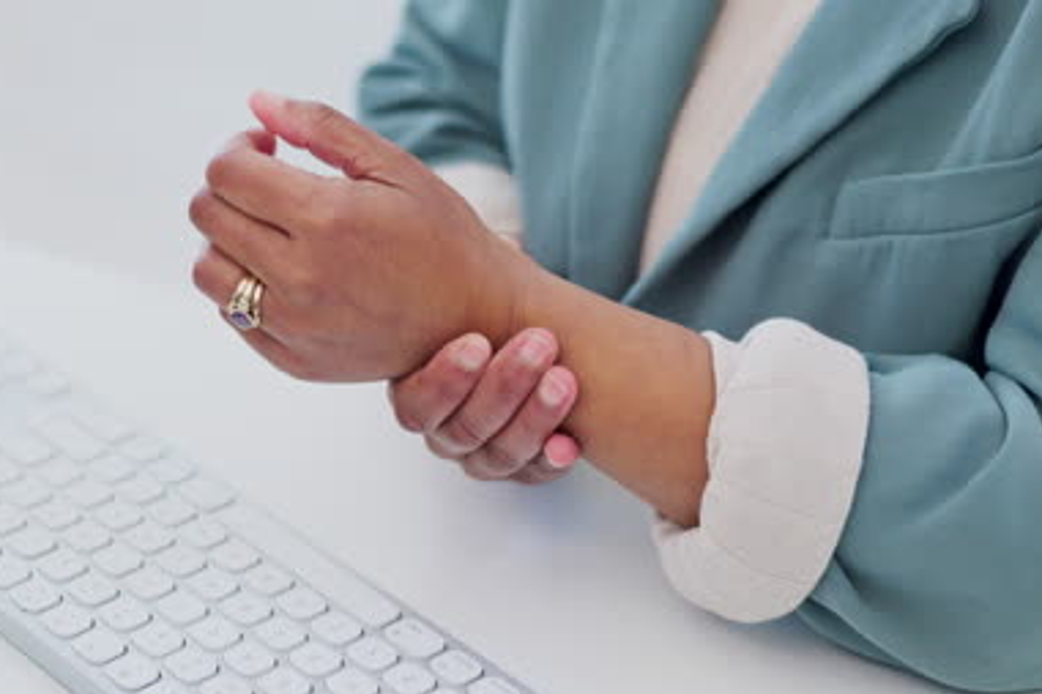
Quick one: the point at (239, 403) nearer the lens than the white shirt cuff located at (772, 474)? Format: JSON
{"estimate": false}
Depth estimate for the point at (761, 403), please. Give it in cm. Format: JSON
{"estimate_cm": 108.2}
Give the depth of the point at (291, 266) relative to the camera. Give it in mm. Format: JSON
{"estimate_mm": 1088}
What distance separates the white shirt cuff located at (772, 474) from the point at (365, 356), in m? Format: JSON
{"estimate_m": 0.183}
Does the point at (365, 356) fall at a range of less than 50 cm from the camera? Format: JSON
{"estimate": false}
